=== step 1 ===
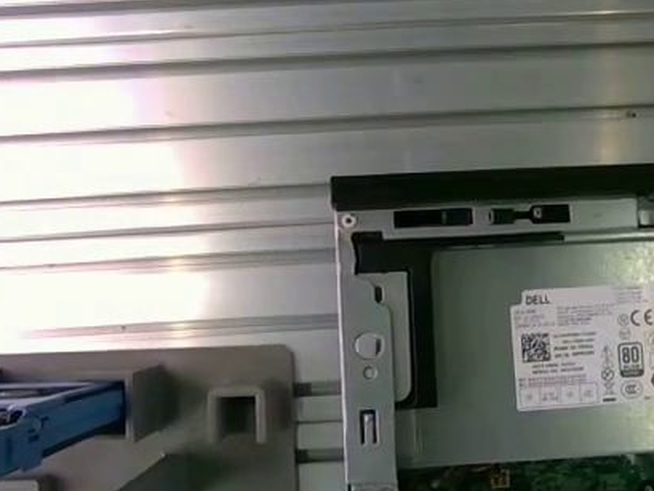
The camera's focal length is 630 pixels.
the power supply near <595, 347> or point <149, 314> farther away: Point <149, 314>
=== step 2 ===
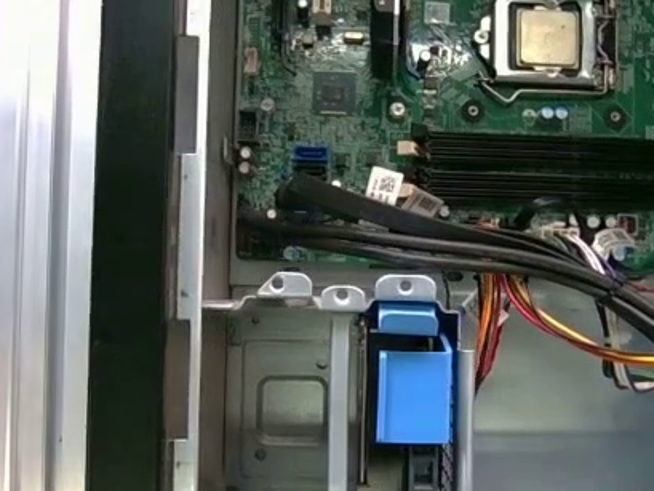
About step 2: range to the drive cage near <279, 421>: 32.9cm
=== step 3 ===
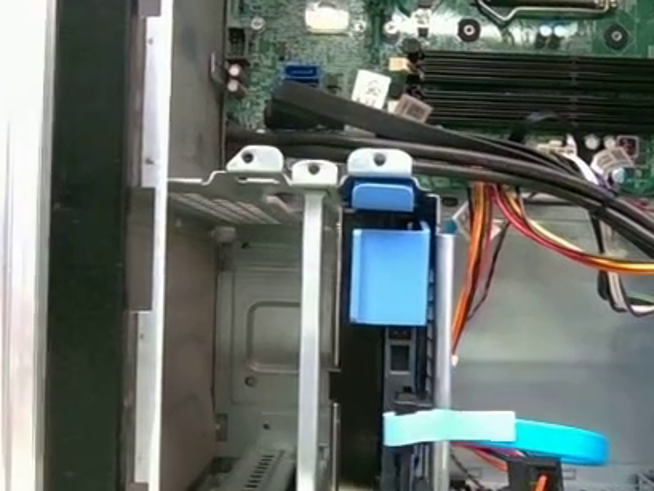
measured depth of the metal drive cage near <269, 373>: 32.7cm
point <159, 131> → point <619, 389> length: 26.7cm
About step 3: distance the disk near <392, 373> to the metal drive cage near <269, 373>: 16.1cm
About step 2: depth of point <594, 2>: 32.4cm
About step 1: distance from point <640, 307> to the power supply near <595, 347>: 2.2cm
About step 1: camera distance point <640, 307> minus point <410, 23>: -17.9cm
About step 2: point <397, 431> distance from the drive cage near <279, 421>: 16.6cm
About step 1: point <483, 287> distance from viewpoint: 21.8cm
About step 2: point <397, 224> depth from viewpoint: 25.2cm
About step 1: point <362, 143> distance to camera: 38.8cm
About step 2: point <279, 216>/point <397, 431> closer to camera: Point <397, 431>
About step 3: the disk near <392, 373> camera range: 17.6cm
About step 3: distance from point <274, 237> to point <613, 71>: 19.0cm
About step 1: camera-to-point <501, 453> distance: 21.3cm
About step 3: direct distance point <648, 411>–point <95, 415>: 27.8cm
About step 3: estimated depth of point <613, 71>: 30.6cm
